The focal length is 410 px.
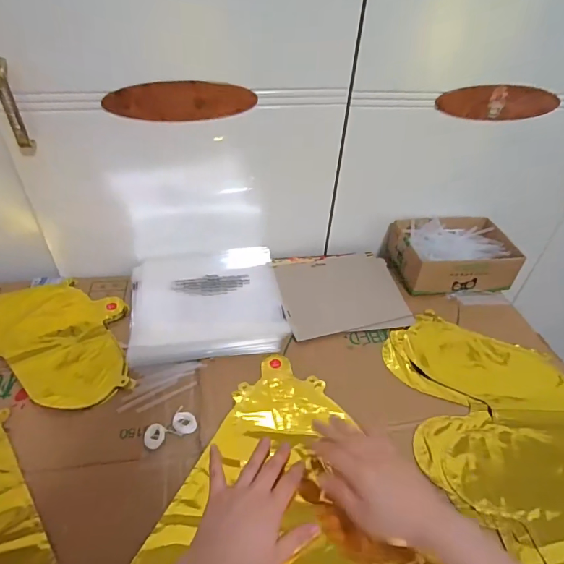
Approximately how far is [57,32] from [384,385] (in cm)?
63.5

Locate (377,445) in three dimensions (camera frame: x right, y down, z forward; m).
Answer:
(0.102, 0.175, 0.439)

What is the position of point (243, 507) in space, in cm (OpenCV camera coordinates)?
(-3.8, 22.2, 40.3)

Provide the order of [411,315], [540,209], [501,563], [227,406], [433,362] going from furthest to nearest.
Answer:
[540,209] → [411,315] → [433,362] → [227,406] → [501,563]

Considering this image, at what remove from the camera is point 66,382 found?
1.720 ft

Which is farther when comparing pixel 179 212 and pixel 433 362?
pixel 179 212

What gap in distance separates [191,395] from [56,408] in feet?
0.527

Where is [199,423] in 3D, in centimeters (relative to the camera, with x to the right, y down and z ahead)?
(-10.0, 17.0, 49.4)

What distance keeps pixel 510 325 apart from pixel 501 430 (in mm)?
205

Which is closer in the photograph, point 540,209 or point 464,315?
point 464,315

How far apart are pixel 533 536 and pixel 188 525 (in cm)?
35.4

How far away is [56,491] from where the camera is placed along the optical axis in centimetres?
43.1

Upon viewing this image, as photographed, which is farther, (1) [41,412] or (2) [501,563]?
(1) [41,412]

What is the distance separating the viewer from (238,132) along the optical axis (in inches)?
24.23

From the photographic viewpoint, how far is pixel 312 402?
52.0 cm

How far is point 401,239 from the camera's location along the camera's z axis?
71.5 cm

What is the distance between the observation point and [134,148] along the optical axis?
0.603 metres

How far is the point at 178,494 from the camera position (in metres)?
0.432

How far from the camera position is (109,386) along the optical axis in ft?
1.721

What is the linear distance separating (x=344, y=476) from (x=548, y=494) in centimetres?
24.3

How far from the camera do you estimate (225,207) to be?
676 millimetres

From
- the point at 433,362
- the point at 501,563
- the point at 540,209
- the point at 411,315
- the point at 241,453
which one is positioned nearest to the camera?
the point at 501,563

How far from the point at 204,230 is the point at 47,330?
0.274m
